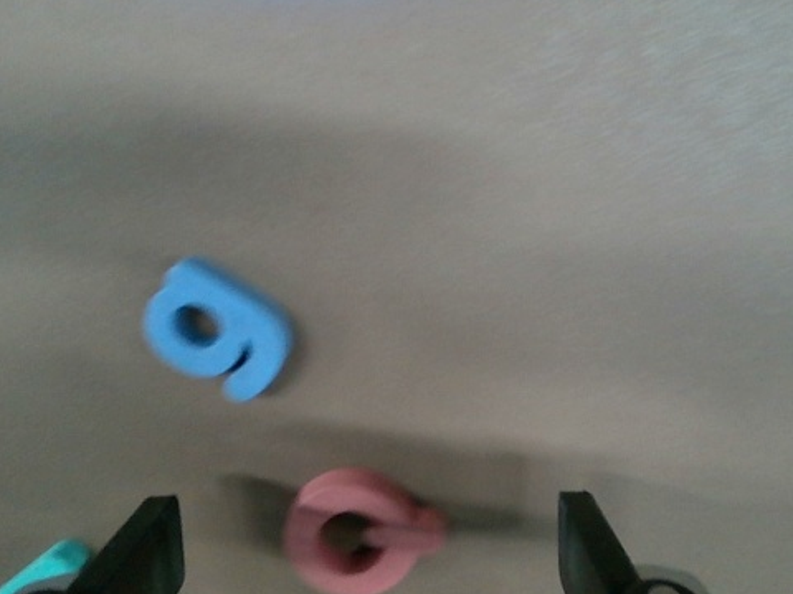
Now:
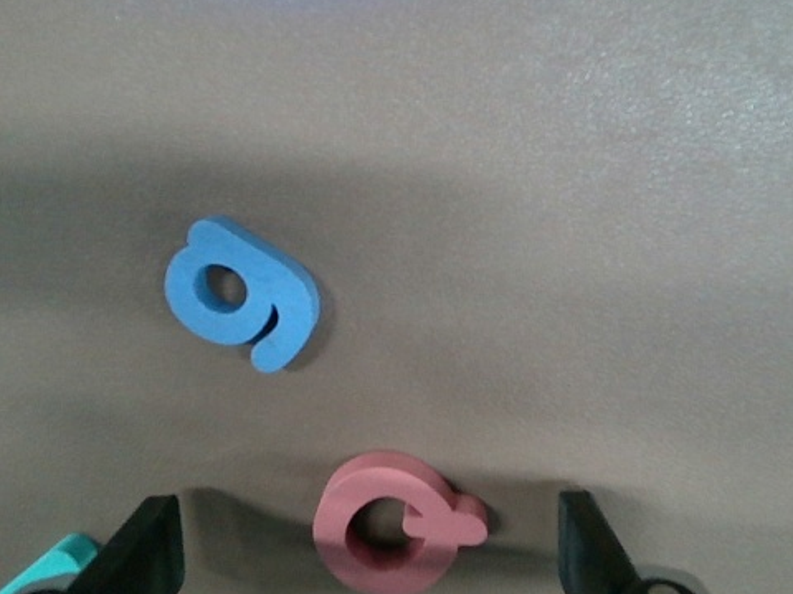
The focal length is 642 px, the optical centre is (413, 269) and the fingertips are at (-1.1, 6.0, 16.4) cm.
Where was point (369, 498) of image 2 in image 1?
[336, 512]
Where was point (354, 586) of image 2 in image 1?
[322, 591]
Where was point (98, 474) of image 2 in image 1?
[87, 485]
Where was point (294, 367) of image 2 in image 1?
[265, 395]
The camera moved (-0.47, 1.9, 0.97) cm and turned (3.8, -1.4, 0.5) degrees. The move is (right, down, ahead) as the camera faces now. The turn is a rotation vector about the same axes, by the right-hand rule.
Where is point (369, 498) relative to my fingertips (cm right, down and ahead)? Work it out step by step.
Match in image 1: (336, 512)
Lens distortion: small
Without the rotation = (336, 512) rotated by (-3.8, 1.4, -0.5) degrees = (352, 562)
Shift in y = 562 - 498 = 64 px
Pixels from centre = 562 - 269 = 293 px
Depth = (focal length * move down - pixels from centre * move ahead) / shift = (642 * 1.9 - 293 * 0.97) / 64 = (1219.8 - 284.21) / 64 = 935.59 / 64 = 14.6 cm
Right of the camera = (x - centre x) * depth / focal length = (369 - 413) * 14.6 / 642 = -1.0 cm
Down from the camera = (y - centre y) * depth / focal length = (498 - 269) * 14.6 / 642 = 5.2 cm
From the fingertips = (right, down, depth) - fingertips = (-1.0, 5.2, 14.6) - (-1.1, 6.0, 16.4) = (0.1, -0.8, -1.8) cm
Between the fingers? yes
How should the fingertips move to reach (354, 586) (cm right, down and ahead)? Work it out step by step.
Match in image 1: (322, 591)
Lens distortion: small
Without the rotation = (322, 591) rotated by (-3.8, 1.4, -0.5) degrees = (338, 646)
Shift in y = 646 - 586 = 60 px
Pixels from centre = 646 - 269 = 377 px
Depth = (focal length * move down - pixels from centre * move ahead) / shift = (642 * 1.9 - 377 * 0.97) / 60 = (1219.8 - 365.69) / 60 = 854.11 / 60 = 14.2 cm
Right of the camera = (x - centre x) * depth / focal length = (354 - 413) * 14.2 / 642 = -1.3 cm
Down from the camera = (y - centre y) * depth / focal length = (586 - 269) * 14.2 / 642 = 7.0 cm
From the fingertips = (right, down, depth) - fingertips = (-1.3, 7.0, 14.2) - (-1.1, 6.0, 16.4) = (-0.2, 1.0, -2.2) cm
Between the fingers? yes
